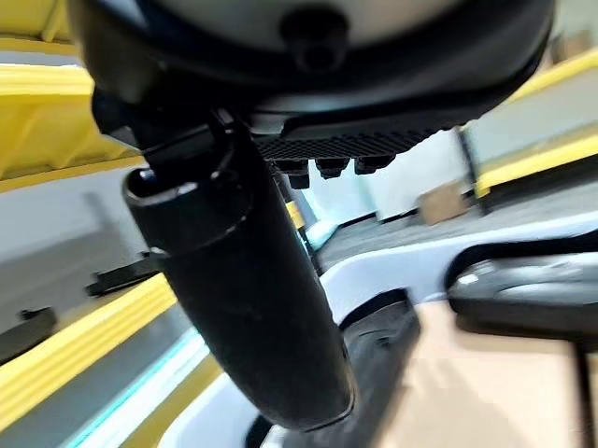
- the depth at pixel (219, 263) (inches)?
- Its depth is about 2.4 inches.
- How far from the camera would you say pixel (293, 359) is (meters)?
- The depth is 0.074 meters.
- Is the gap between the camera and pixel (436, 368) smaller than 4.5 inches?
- no
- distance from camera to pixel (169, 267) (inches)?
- About 2.5 inches from the camera.
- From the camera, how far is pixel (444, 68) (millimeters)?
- Around 48 millimeters.
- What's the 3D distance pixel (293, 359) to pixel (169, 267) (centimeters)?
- Roughly 3.9 centimeters.
